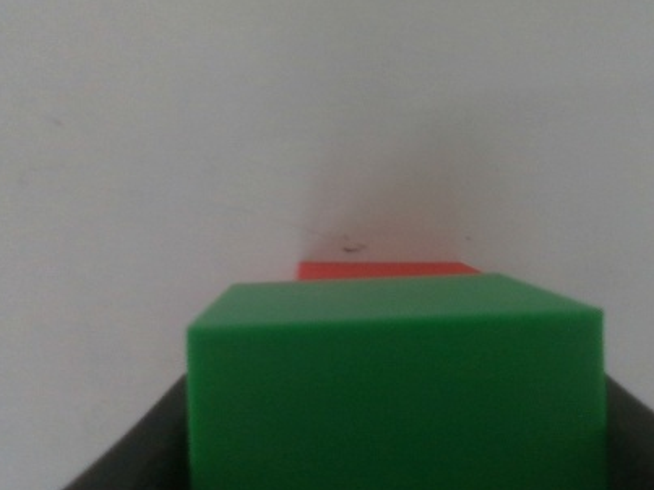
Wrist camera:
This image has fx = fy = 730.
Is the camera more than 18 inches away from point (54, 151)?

no

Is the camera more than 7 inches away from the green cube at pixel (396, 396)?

no

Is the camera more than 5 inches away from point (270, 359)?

no

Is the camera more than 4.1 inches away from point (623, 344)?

yes

